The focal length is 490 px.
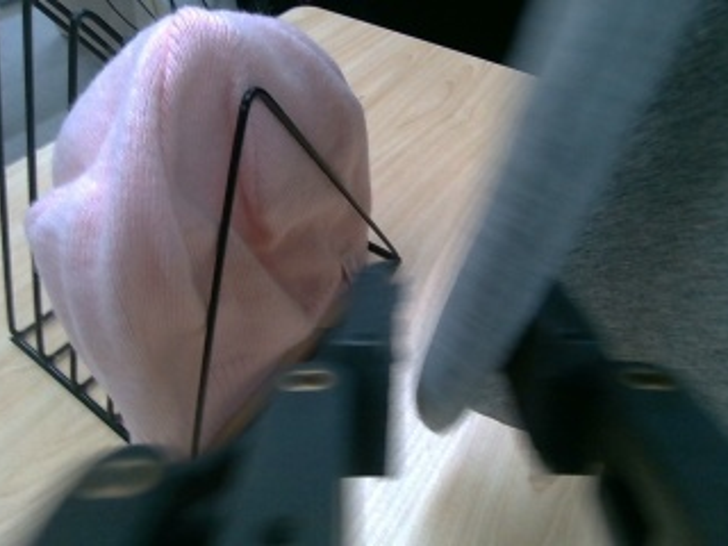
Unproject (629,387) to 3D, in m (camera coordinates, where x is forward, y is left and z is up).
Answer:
(0.066, -0.037, -0.016)

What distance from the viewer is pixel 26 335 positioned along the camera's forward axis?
0.316 meters

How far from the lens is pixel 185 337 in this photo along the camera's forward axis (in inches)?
7.27

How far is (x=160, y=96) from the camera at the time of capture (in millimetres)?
141

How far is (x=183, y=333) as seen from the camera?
0.596 feet

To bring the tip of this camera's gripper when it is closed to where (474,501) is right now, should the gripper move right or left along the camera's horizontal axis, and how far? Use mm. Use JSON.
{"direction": "right", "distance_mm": 38}

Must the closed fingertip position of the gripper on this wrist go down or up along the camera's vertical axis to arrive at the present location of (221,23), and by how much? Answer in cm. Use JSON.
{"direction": "up", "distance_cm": 8.1}

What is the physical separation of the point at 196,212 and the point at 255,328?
65mm

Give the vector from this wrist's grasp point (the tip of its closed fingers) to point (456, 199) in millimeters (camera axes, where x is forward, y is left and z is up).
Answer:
(276, -55, 65)

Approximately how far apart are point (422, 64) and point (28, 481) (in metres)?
0.480

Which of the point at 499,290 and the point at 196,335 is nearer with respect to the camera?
the point at 499,290

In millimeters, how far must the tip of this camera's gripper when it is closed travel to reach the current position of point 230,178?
98

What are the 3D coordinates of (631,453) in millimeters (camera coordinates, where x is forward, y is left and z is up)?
(59, -33, -23)

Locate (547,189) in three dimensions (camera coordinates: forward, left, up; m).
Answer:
(0.064, -0.024, 0.011)

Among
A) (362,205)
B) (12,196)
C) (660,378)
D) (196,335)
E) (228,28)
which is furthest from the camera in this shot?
(12,196)

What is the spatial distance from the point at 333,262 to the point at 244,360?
0.064m

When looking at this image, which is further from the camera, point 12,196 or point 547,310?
point 12,196

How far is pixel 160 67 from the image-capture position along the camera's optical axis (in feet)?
0.462

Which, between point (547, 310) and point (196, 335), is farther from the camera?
point (196, 335)

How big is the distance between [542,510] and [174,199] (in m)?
0.224

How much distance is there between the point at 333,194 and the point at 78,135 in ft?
0.334

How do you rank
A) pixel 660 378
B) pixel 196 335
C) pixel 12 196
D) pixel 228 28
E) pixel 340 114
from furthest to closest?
pixel 12 196, pixel 340 114, pixel 196 335, pixel 228 28, pixel 660 378

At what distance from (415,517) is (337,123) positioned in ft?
0.631

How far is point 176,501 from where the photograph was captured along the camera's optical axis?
59 mm

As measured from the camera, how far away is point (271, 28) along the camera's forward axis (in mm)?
170

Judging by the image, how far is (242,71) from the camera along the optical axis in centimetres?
15.9

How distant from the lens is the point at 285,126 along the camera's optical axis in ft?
0.609
